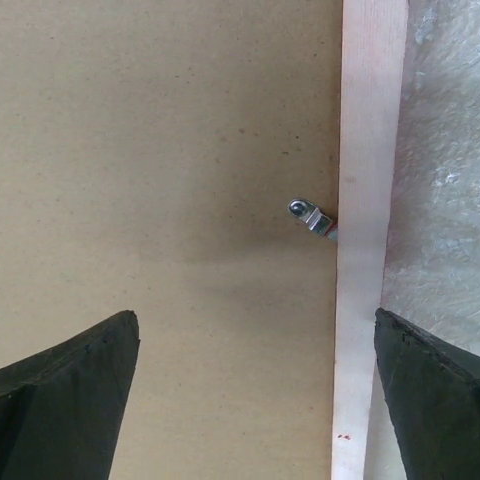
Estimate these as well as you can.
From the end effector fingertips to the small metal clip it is 4.4 cm.
